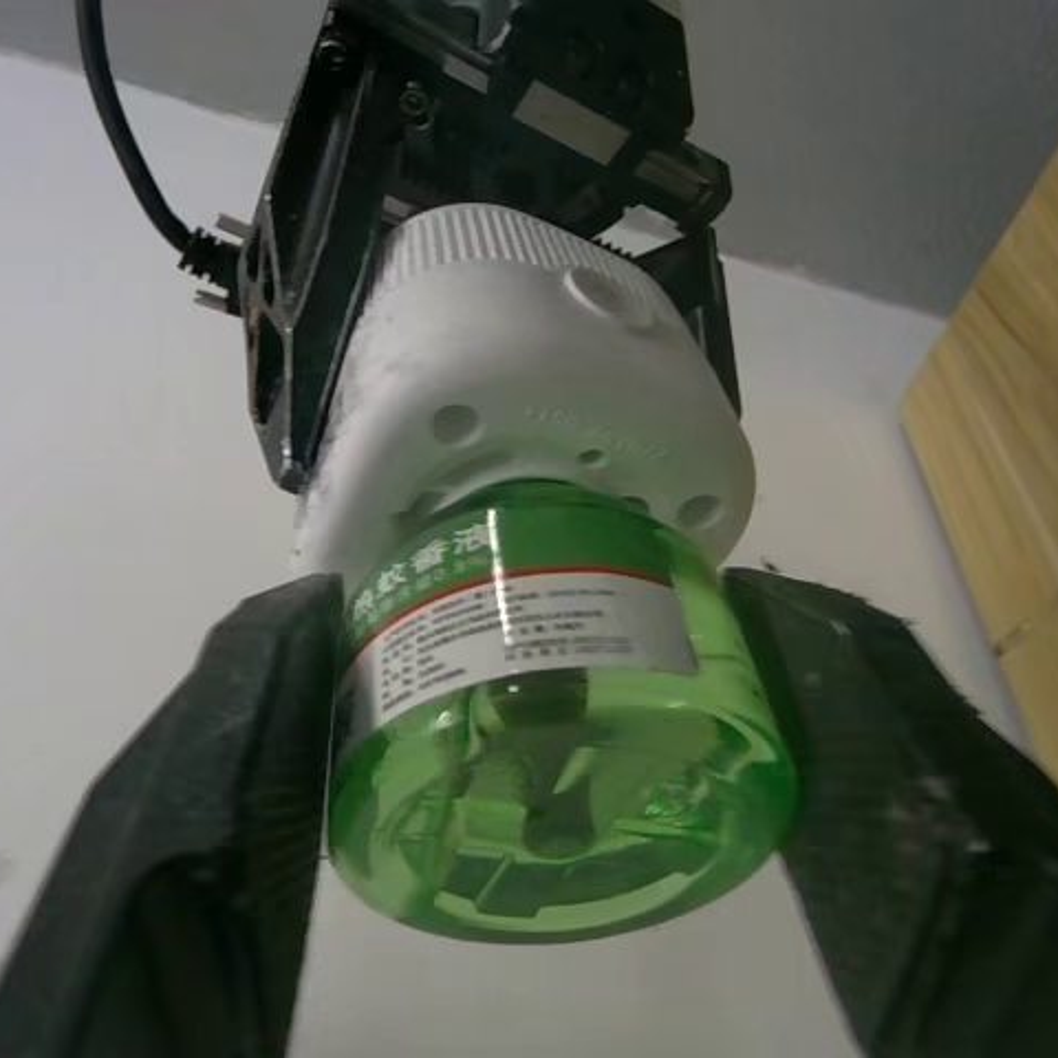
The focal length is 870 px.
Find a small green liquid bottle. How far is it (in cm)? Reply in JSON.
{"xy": [565, 770], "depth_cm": 7.7}
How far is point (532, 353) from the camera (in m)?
0.092
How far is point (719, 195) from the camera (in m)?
0.151
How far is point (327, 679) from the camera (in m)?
0.078
